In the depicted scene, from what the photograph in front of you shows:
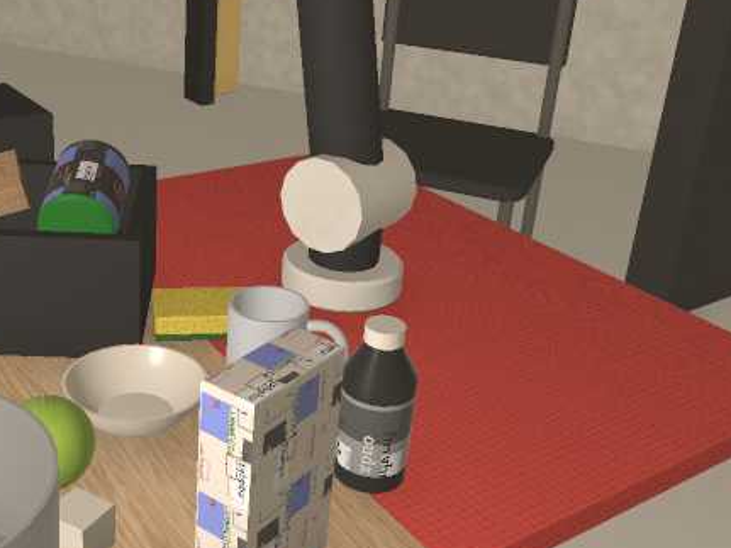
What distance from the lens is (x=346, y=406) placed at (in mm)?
754

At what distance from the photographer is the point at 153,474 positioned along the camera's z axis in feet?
2.50

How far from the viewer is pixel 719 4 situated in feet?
7.42

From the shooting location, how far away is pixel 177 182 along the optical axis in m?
1.34

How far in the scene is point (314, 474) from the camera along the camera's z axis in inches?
25.65

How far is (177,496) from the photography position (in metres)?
0.74

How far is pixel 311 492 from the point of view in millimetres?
656
